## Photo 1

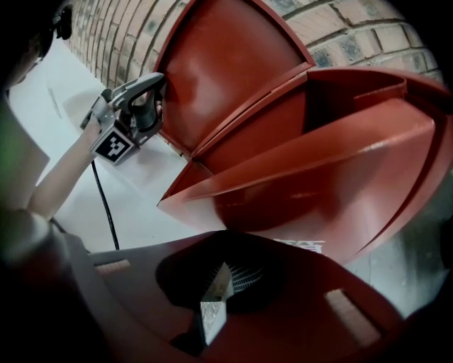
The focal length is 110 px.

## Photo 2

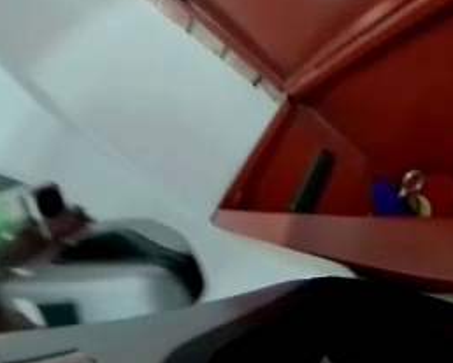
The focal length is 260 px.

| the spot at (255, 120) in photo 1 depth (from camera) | 170mm. |
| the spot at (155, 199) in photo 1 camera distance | 278mm. |
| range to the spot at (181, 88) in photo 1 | 176mm. |
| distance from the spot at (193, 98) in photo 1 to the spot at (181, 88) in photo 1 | 37mm. |
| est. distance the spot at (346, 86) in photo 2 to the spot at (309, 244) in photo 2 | 196mm. |
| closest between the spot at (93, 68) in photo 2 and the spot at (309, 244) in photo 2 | The spot at (309, 244) in photo 2. |
